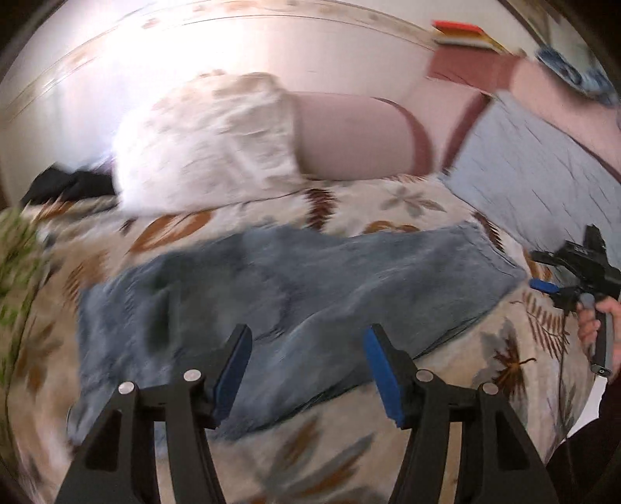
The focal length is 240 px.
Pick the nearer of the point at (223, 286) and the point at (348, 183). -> the point at (223, 286)
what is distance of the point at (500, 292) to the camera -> 27.1 centimetres
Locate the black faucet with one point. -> no black faucet in this image
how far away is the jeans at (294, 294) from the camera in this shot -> 24.0 centimetres
